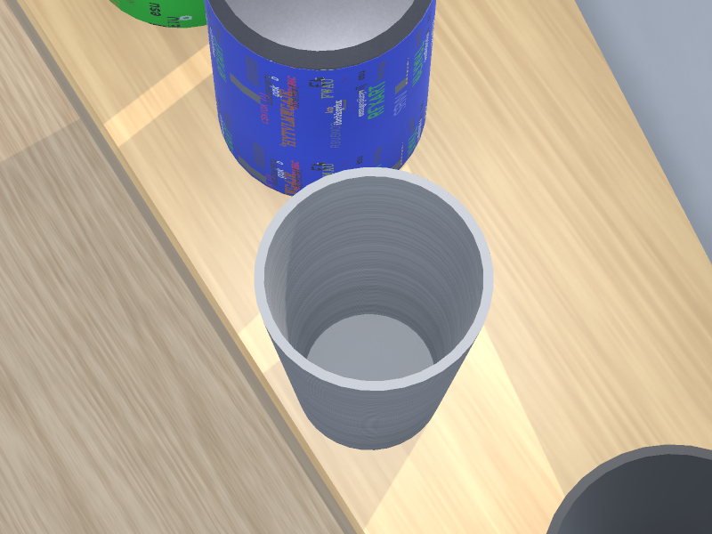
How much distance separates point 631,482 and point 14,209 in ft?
3.90

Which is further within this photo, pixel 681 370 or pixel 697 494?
pixel 681 370

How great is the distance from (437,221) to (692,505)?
0.12 metres

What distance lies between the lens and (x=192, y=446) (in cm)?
172.2

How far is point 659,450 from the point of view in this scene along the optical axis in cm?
65.5

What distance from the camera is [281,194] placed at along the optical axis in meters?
0.77

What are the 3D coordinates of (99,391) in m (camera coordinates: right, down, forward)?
(-0.203, 0.098, 1.738)

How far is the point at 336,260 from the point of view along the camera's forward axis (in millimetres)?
709

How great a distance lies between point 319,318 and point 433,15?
0.11 metres

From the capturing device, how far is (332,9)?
26.44 inches

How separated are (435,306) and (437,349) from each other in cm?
2.1

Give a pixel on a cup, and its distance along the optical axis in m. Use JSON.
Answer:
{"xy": [372, 300], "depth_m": 0.739}

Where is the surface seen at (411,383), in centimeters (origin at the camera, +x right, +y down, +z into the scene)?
(1.6, 3.4, 64.2)

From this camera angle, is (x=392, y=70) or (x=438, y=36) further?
(x=438, y=36)

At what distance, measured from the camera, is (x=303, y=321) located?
0.72 metres

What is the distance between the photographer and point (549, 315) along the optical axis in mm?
753

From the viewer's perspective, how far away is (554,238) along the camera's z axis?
2.505ft

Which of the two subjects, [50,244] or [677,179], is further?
[50,244]
